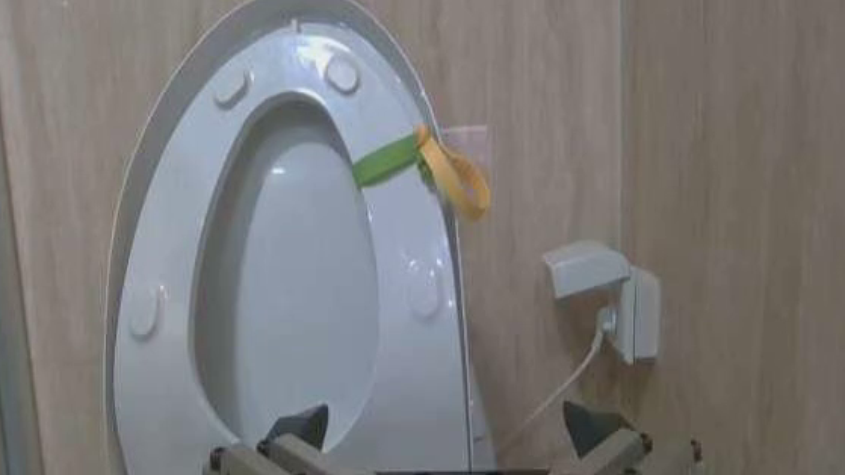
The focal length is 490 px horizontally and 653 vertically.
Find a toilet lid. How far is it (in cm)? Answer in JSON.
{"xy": [278, 288], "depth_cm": 59.0}
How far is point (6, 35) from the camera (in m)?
0.863
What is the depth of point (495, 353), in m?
0.880
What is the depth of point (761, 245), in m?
0.495
